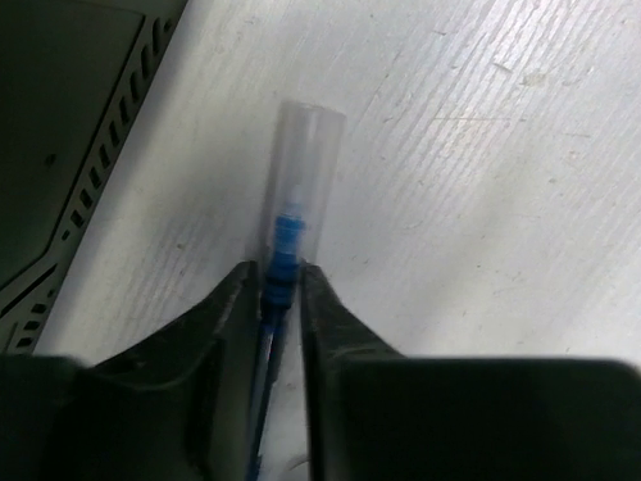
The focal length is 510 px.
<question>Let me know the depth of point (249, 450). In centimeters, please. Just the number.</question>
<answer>17.1</answer>
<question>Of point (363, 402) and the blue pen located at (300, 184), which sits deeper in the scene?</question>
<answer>blue pen located at (300, 184)</answer>
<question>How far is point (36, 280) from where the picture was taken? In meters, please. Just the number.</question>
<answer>0.123</answer>
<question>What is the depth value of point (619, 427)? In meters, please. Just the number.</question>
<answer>0.033</answer>
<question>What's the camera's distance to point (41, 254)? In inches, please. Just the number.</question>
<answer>4.6</answer>
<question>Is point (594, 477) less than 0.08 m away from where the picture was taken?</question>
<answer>yes</answer>
